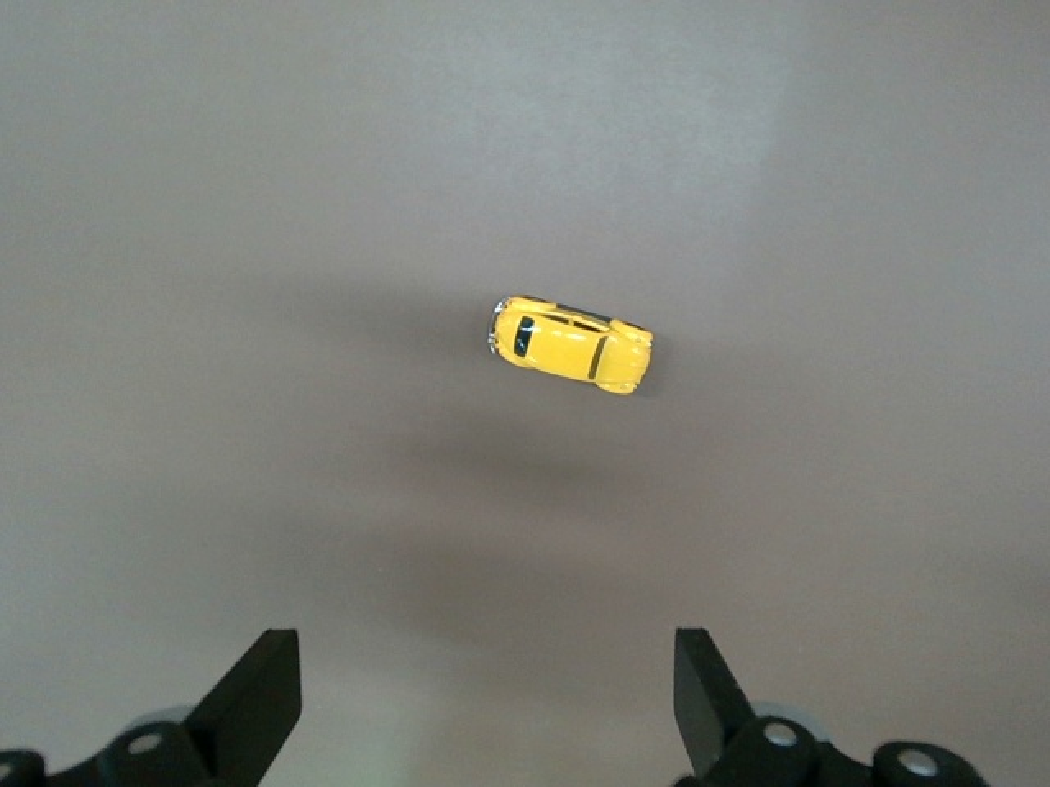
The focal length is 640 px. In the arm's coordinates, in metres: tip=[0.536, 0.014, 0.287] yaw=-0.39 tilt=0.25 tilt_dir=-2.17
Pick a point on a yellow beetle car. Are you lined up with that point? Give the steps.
Yellow beetle car: pixel (542, 335)
Where the gripper would land: (534, 363)
Gap right in the picture ≈ 0.005 m
Gap up in the picture ≈ 0.019 m
Picture right, in the arm's axes = (cos(yaw), sin(yaw)) = (cos(-0.39), sin(-0.39)) = (0.925, -0.380)
Picture up, in the arm's axes = (-sin(yaw), cos(yaw)) = (0.380, 0.925)
Move = gap right · picture right + gap up · picture up = 0.005 · (0.925, -0.380) + 0.019 · (0.380, 0.925) = (0.012, 0.016) m
Target = tip + move = (0.536, 0.014) + (0.012, 0.016) = (0.548, 0.030) m
Length of the move = √(0.012² + 0.016²) = 0.02000 m
Lined up (within 0.02 m)? 0.02000 ≥ 0.02, so no
